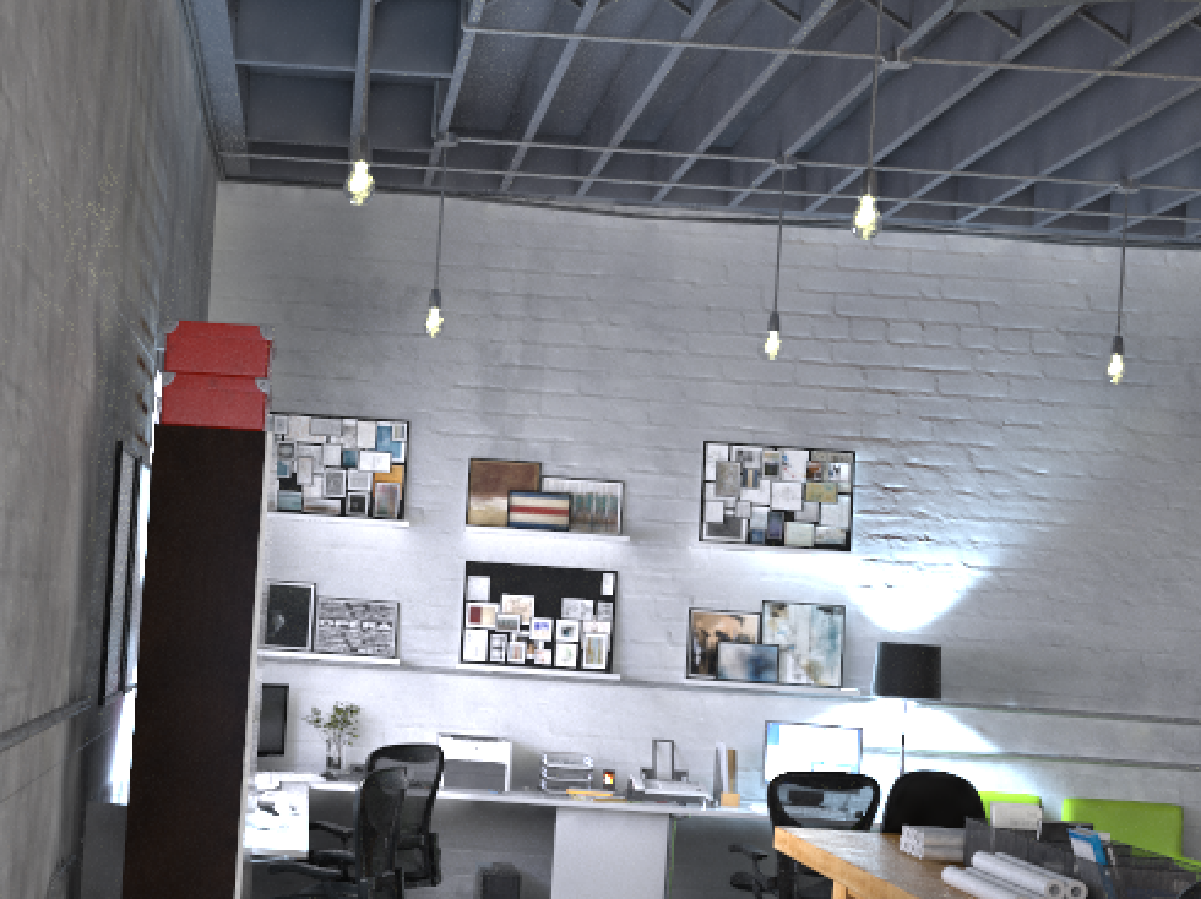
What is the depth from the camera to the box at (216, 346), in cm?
543.8
